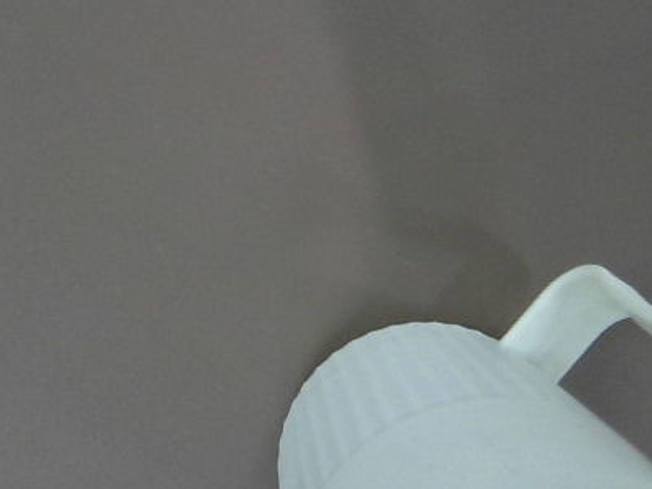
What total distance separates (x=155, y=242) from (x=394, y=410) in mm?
76

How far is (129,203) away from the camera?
19.5 cm

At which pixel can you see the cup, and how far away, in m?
(461, 445), 0.149 m

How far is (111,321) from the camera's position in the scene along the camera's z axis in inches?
7.90

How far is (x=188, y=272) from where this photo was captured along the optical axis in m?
0.201

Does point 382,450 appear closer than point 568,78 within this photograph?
Yes

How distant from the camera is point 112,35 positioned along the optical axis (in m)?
0.187

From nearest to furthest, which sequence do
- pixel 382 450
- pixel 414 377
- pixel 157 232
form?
pixel 382 450
pixel 414 377
pixel 157 232

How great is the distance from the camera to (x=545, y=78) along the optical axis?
20.4 cm

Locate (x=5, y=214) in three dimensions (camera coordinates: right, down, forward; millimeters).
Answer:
(-83, -8, 192)

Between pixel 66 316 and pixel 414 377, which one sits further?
pixel 66 316

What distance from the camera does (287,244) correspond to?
20.3cm

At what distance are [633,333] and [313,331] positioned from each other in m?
0.088

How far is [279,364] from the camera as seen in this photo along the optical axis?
0.684 ft

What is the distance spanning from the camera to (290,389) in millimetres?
210

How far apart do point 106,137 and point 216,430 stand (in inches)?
3.33

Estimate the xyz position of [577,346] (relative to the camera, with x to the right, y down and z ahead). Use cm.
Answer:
(6.7, 2.7, 21.7)

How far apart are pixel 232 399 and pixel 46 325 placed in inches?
2.11
